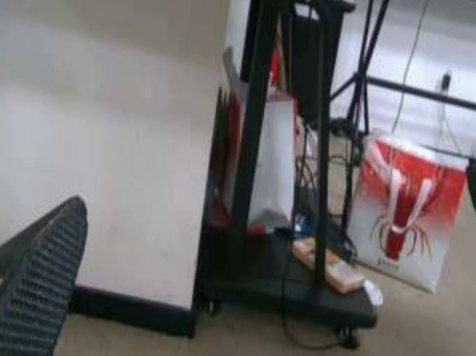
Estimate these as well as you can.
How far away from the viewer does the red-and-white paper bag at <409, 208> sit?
~1342mm.
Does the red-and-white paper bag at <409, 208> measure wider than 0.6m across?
No.
